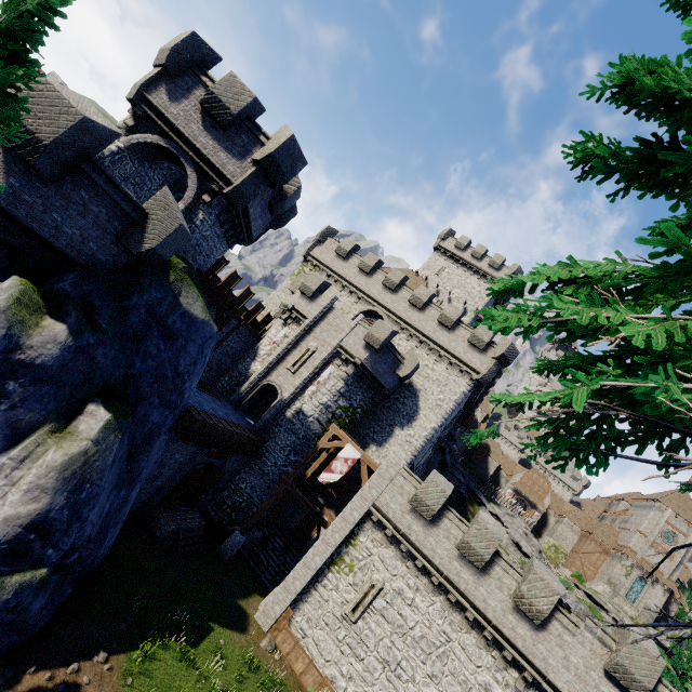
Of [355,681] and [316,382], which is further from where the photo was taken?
[316,382]

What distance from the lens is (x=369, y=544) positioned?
18500 mm

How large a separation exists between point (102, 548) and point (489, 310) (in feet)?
48.8

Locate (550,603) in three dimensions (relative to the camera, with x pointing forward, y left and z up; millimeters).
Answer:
(15445, -9147, -11512)

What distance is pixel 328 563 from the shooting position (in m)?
18.5

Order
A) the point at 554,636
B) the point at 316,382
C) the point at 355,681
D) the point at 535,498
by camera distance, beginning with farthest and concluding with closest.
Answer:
the point at 535,498 > the point at 316,382 > the point at 355,681 > the point at 554,636

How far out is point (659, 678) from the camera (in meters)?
14.3

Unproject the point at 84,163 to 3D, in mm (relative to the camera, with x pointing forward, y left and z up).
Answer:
(9461, 7140, 4982)

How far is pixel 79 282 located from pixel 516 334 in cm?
1239

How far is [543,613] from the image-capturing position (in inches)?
606

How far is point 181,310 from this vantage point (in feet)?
43.7

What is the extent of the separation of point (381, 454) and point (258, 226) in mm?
17913

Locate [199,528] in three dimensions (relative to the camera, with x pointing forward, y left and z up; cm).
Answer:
(1909, 809, -1005)

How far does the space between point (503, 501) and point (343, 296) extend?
1897 inches

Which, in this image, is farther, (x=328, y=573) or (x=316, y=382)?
(x=316, y=382)

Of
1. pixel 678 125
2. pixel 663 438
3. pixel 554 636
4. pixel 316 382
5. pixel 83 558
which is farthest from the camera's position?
pixel 316 382

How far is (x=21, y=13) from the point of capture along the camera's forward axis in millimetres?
5047

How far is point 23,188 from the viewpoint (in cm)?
902

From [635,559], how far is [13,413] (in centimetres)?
6714

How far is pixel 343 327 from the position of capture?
26125 mm

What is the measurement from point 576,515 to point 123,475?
66.9 meters

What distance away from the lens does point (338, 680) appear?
16531 mm

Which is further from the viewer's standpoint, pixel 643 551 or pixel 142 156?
pixel 643 551
